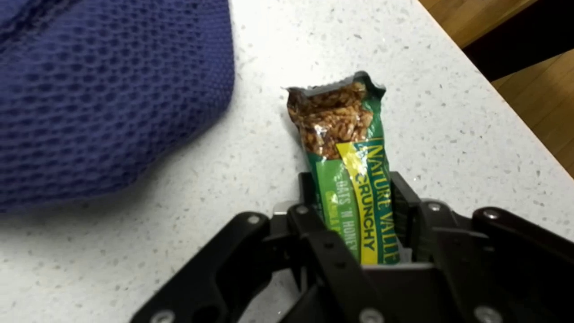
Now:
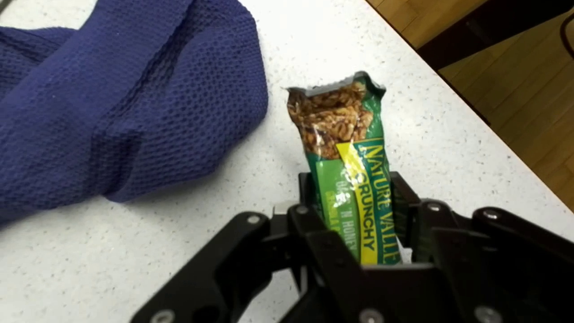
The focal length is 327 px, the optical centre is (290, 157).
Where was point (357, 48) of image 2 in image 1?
[370, 24]
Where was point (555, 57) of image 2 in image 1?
[535, 108]
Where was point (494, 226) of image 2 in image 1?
on the gripper
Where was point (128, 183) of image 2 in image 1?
out of view
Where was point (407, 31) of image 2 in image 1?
hidden
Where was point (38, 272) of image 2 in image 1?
out of view
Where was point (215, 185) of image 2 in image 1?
[137, 211]
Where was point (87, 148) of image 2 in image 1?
out of view
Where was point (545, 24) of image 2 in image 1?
[525, 74]
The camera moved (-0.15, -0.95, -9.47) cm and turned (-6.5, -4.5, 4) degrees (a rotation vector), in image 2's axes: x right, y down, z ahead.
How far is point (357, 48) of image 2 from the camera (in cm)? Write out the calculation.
Same point in image 1: (370, 24)
Lens distortion: small
Corrected for the turn = (370, 24) rotated by (6.5, 4.5, -4) degrees = (392, -32)
Parallax in y = -32 - 48 = -80 px
Pixels from centre = -32 - 157 = -189 px
Depth = (focal length * move down - pixels from centre * move ahead) / parallax = (327 * (-0.95) - (-189) * (-9.47)) / (-80) = (-310.65 - 1789.83) / (-80) = -2100.48 / (-80) = 26.3 cm
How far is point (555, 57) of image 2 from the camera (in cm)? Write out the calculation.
Same point in image 1: (535, 108)
Lens distortion: small
Corrected for the turn = (535, 108) rotated by (6.5, 4.5, -4) degrees = (580, 45)
Parallax in x = 580 - 555 = 25 px
Pixels from centre = 580 - 290 = 290 px
Depth = (focal length * move right - pixels from centre * move ahead) / parallax = (327 * (-0.15) - 290 * (-9.47)) / 25 = (-49.05 - (-2746.3)) / 25 = 2697.25 / 25 = 107.9 cm
